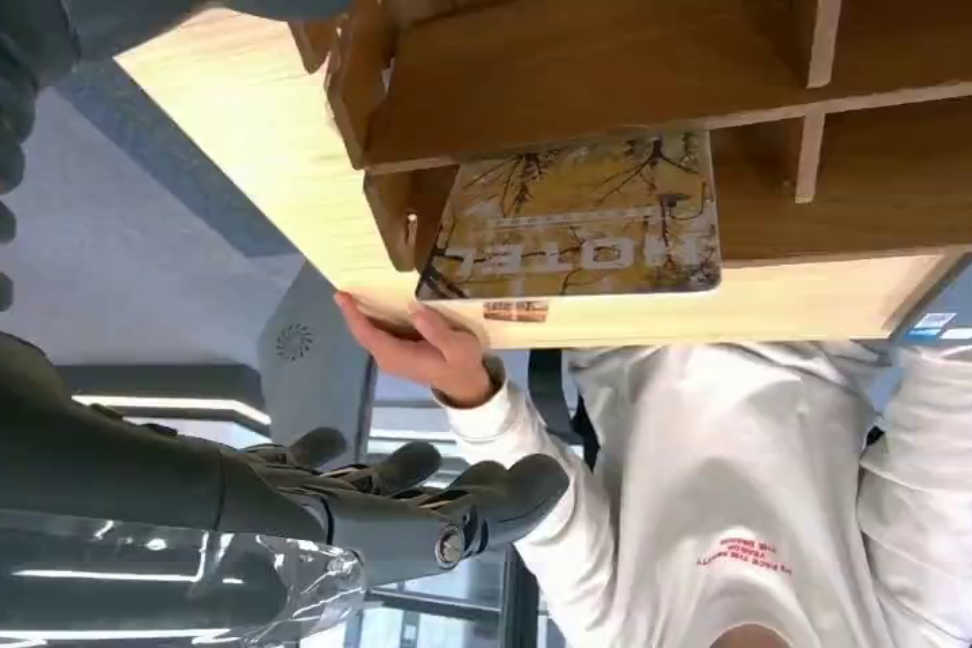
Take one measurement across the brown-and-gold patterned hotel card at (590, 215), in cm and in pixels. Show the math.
Actual span ≈ 5.3 cm
Endpoints: (441, 221), (717, 210)
Span in pixels = √((717 − 441)² + (221 − 210)²) = 276 px
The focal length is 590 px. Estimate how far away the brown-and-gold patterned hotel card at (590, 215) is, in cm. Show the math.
Distance from the camera = focal length × actual span ÷ span in pixels = 590 × 5.3 ÷ 276 = 11.3 cm
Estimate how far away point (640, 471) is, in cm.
82.0
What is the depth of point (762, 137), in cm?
14.2
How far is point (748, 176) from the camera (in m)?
0.139
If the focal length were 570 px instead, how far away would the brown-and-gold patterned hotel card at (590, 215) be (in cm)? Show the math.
Distance from the camera = focal length × actual span ÷ span in pixels = 570 × 5.3 ÷ 276 = 10.9 cm
